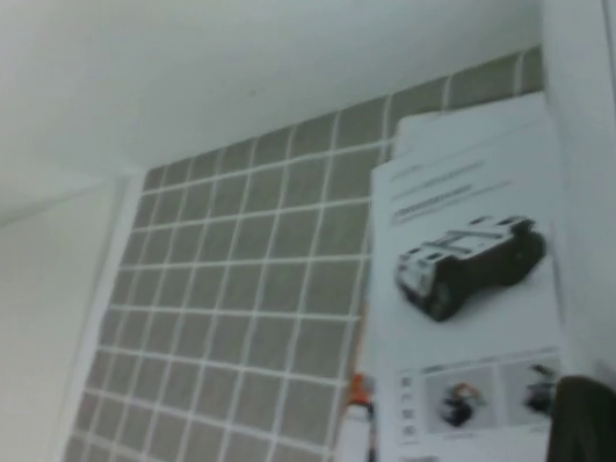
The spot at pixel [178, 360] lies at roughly fifty-four centimetres from the camera.
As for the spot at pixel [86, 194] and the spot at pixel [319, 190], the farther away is the spot at pixel [86, 194].
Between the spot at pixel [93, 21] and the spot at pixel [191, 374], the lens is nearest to the spot at pixel [93, 21].
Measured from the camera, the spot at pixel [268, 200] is fifty-three centimetres away.
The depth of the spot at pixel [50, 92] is fifty-five centimetres.
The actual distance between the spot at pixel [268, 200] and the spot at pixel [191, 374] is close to fourteen centimetres.
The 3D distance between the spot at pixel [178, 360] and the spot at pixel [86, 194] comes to thirty-four centimetres.
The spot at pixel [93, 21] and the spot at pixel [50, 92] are fourteen centimetres apart.
